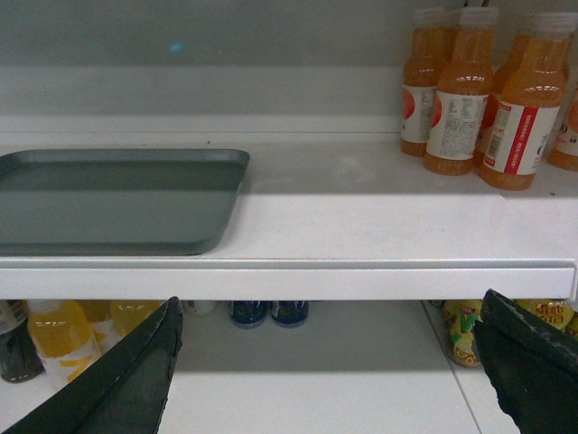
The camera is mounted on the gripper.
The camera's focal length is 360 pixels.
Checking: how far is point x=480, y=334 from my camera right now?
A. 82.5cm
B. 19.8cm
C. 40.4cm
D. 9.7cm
D.
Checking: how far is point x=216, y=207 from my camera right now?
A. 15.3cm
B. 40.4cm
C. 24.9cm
B.
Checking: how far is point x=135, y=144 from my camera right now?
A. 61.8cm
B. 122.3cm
A.
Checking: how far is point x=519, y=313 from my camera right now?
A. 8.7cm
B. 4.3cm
A.
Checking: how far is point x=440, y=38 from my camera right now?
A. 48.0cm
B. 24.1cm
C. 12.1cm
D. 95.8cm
A.
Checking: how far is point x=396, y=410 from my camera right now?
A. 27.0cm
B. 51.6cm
B.
